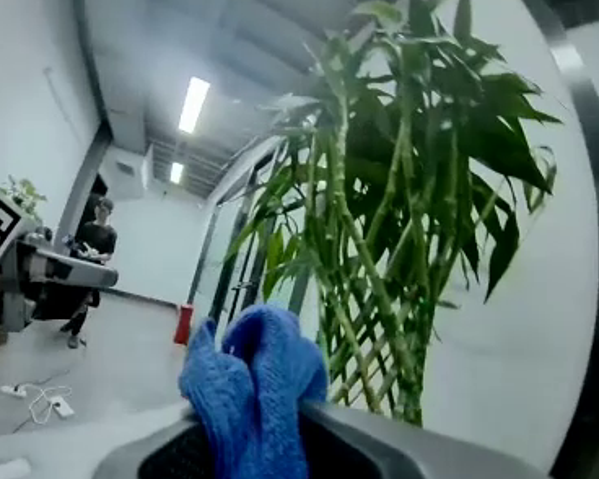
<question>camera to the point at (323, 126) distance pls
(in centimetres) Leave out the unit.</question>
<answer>48.0</answer>
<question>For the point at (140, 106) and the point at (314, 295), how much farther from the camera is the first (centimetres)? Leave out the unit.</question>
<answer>169.5</answer>
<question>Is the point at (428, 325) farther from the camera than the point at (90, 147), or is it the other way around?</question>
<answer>point at (90, 147)</answer>
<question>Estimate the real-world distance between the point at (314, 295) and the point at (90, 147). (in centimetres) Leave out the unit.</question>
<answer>450.9</answer>
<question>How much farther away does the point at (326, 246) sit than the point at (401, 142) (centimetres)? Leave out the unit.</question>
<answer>5.8</answer>
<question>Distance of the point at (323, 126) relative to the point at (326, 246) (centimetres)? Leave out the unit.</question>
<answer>24.5</answer>
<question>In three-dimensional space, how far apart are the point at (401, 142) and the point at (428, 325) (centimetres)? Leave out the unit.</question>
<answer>28.0</answer>
